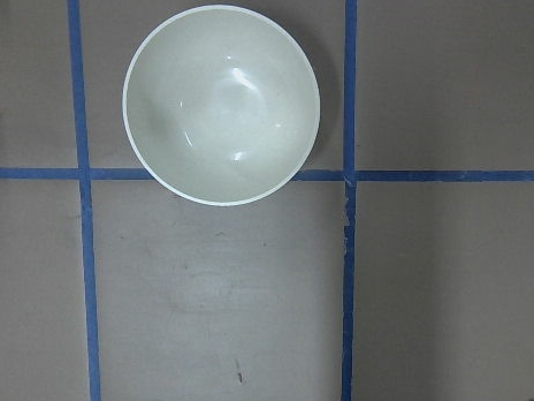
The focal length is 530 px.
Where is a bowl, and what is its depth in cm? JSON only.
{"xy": [220, 92], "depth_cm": 47.3}
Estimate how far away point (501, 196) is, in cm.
49.6
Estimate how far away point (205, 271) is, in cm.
49.9
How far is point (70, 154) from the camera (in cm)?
48.0
